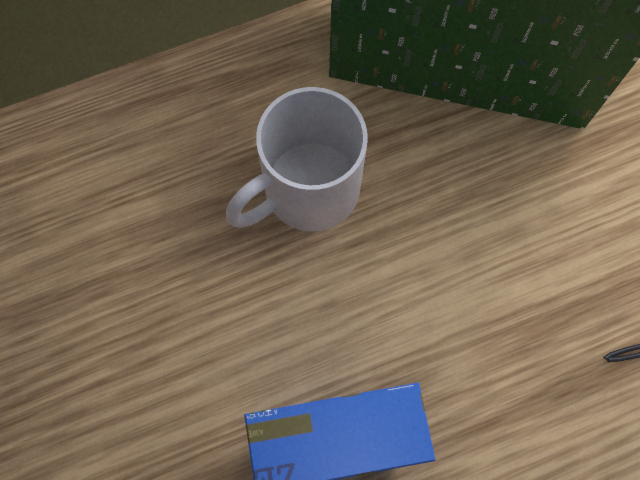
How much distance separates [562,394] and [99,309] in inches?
13.36

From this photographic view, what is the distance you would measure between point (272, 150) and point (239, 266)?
89 mm

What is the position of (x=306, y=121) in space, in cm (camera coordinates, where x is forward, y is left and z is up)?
(57.2, 1.0, 8.6)

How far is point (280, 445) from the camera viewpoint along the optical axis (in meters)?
0.38

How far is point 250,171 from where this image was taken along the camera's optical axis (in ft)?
2.00

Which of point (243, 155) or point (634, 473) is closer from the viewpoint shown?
point (634, 473)

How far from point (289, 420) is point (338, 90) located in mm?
321

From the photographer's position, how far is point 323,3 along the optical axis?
65.0cm

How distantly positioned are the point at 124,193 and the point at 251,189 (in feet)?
0.44

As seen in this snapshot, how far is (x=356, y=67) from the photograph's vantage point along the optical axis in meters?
0.61

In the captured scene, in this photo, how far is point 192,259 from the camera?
58.8 cm

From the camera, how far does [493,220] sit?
1.961 feet

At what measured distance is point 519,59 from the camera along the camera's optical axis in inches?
21.45

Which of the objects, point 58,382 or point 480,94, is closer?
point 58,382

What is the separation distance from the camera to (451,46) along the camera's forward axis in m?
0.55

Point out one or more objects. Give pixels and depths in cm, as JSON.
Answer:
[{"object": "mug", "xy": [306, 155], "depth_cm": 60.8}]

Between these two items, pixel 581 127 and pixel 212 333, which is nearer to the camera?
pixel 212 333

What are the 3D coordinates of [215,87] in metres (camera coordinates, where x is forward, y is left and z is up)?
(0.628, 0.083, 0.121)
